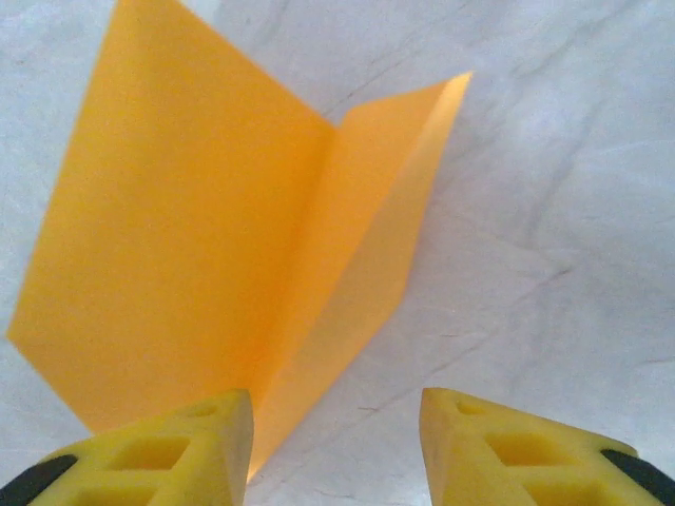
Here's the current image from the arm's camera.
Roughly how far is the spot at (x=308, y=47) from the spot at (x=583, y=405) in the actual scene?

0.190 metres.

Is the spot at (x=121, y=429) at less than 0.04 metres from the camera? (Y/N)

N.

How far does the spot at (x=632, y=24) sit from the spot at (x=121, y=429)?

0.217 metres.

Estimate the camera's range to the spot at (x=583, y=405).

0.163 metres.

